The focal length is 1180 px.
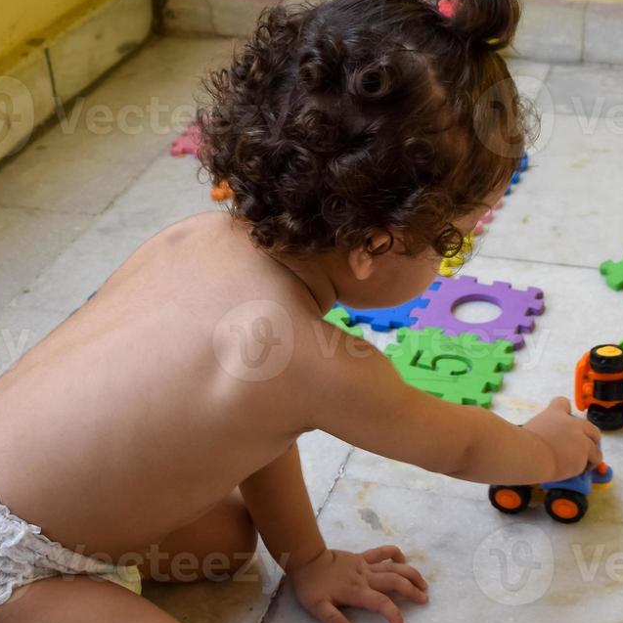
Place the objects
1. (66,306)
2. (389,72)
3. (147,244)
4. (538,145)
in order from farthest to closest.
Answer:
(538,145), (66,306), (147,244), (389,72)

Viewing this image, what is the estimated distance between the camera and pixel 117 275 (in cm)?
110

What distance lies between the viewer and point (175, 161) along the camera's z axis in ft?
6.81

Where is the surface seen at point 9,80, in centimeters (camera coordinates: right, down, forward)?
(-52, -40, 209)

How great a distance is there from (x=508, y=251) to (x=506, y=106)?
32.5 inches

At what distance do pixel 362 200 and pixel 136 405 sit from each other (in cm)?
25

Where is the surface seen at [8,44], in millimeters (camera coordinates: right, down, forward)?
(-533, -469, 2125)

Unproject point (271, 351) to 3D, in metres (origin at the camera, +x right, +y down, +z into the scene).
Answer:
(-0.03, 0.03, 0.96)

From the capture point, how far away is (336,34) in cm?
92

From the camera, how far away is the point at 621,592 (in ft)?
3.88

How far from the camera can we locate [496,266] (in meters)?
1.73

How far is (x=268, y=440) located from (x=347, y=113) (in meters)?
0.29

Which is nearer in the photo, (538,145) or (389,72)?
(389,72)

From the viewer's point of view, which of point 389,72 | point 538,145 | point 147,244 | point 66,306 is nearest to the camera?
point 389,72

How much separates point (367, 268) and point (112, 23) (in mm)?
1591

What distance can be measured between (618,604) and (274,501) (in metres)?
0.36

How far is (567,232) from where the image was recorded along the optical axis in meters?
1.80

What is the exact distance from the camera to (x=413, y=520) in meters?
1.30

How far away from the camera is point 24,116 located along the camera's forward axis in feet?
7.04

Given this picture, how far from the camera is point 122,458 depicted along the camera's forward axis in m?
0.98

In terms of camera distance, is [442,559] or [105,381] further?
[442,559]

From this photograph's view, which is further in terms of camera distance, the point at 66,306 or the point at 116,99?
the point at 116,99

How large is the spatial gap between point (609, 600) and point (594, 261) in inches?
26.4
